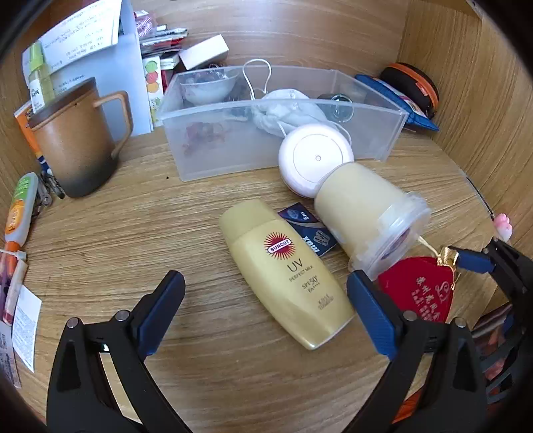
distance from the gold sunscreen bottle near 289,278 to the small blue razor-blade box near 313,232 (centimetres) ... 5.6
